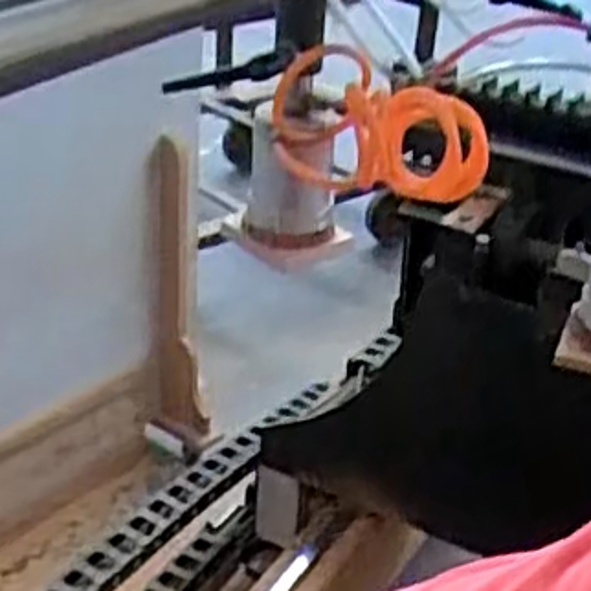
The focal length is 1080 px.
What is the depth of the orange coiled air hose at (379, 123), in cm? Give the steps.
Opposite edges: (276, 86), (481, 184)
Actual size ≈ 19.0 cm
Size in pixels = sqrt((481 - 276)^2 + (184 - 86)^2) = 227 px
Distance from the camera = focal length * actual size / size in pixels = 1080 * 19.0 / 227 = 90.4 cm
